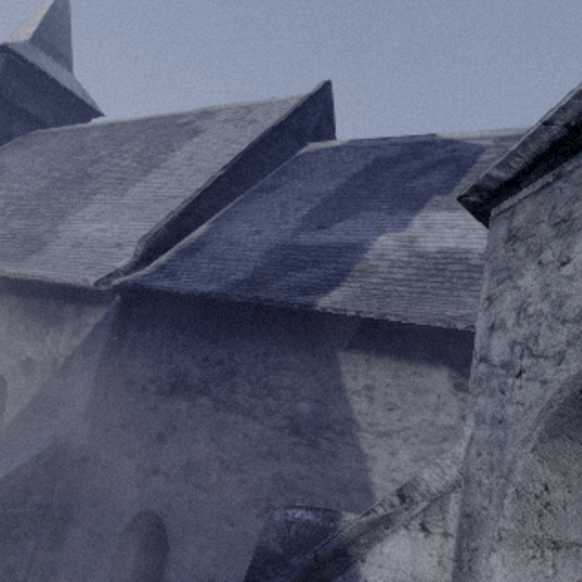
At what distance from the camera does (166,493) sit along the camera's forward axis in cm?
812

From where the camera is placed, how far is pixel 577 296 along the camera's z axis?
2501 millimetres

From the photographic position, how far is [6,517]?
8.17 m

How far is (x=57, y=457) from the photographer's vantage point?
872cm

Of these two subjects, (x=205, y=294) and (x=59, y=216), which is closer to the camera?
(x=205, y=294)

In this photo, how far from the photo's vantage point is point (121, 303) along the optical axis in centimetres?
935

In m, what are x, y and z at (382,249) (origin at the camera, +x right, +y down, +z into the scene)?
(1.28, -0.61, 8.17)

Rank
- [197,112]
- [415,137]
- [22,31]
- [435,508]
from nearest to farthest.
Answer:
[435,508], [415,137], [197,112], [22,31]

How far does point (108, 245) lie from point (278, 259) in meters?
3.51

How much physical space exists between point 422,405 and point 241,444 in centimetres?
250

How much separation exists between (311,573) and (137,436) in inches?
233

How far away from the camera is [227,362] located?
8.21 metres

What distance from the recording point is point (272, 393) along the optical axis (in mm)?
7667

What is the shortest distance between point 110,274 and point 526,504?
778 cm

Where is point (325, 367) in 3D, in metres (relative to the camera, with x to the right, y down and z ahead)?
(0.43, 0.94, 7.36)

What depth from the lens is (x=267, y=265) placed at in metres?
8.65

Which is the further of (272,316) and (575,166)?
(272,316)

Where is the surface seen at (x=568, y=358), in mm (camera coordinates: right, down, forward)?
(1161, 277, 2459)

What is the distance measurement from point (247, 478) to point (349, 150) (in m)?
7.40

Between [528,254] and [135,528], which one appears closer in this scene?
[528,254]

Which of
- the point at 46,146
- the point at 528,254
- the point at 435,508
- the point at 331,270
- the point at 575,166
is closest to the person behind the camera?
the point at 575,166

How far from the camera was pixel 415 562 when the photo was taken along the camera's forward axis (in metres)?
3.18

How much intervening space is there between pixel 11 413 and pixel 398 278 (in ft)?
22.6
